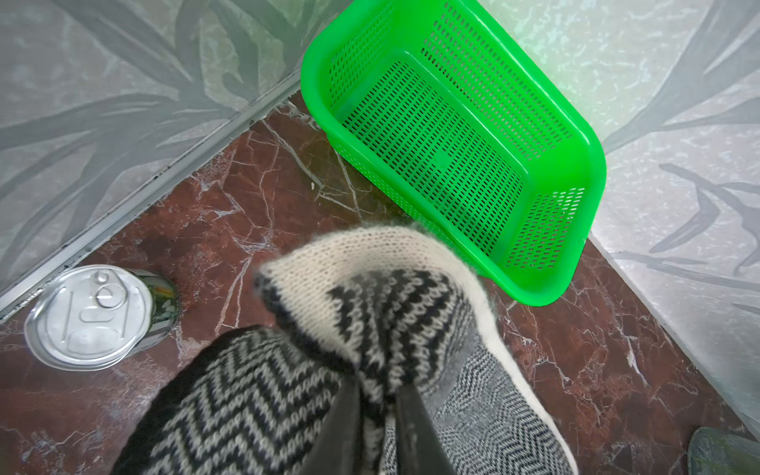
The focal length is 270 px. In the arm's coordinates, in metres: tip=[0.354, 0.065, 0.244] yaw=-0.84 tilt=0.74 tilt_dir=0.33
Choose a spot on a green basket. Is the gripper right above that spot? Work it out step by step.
Green basket: pixel (431, 101)
Going straight down, the gripper lands at: (378, 386)
Gap right in the picture ≈ 0.162 m
Gap up in the picture ≈ 0.298 m
Picture right, in the arm's axes = (cos(yaw), sin(yaw)) = (cos(-0.84), sin(-0.84)) = (0.667, -0.745)
Picture up, in the arm's axes = (-sin(yaw), cos(yaw)) = (0.745, 0.667)
Move = gap right * picture right + gap up * picture up = 0.162 * (0.667, -0.745) + 0.298 * (0.745, 0.667) = (0.330, 0.078) m
Goal = tip + move = (0.354, 0.065) + (0.330, 0.078) = (0.684, 0.143) m
Length of the move = sqrt(0.330^2 + 0.078^2) = 0.339 m
Lined up (within 0.02 m)? 0.339 >= 0.02, so no
